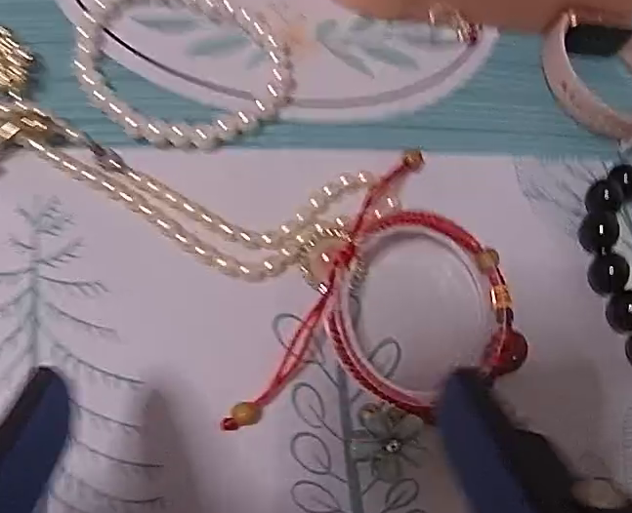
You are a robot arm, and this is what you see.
**i need the depth for pixel (47, 169)
Give it in cm. Roughly is fine. Digits only.**
17

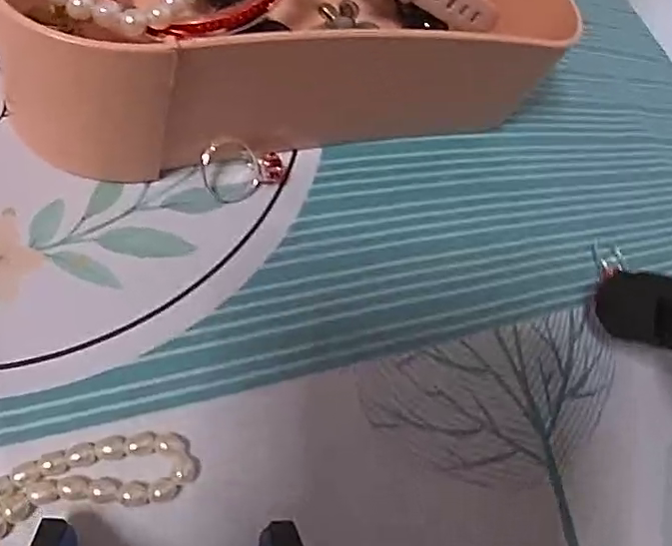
**i need the depth for pixel (555, 190)
Give it in cm. Roughly is fine. Digits only.**
21

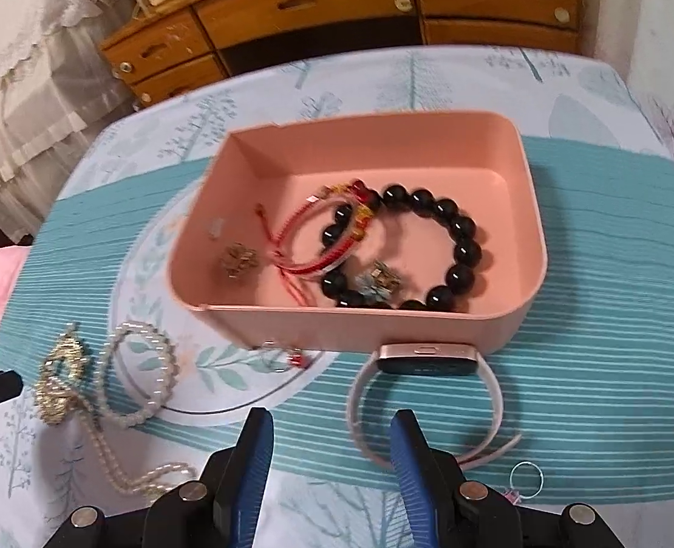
**i need the depth for pixel (202, 105)
Give it in cm. Roughly is fine. Digits only.**
38

